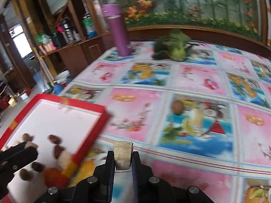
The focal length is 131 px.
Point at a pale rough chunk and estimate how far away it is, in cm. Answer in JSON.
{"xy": [123, 153], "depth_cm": 11.2}
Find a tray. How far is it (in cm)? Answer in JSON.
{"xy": [101, 124], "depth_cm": 22.7}
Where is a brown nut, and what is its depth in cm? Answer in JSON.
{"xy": [177, 106], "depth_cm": 20.5}
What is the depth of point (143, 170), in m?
0.09
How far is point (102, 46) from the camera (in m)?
1.30
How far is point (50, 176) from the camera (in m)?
0.15
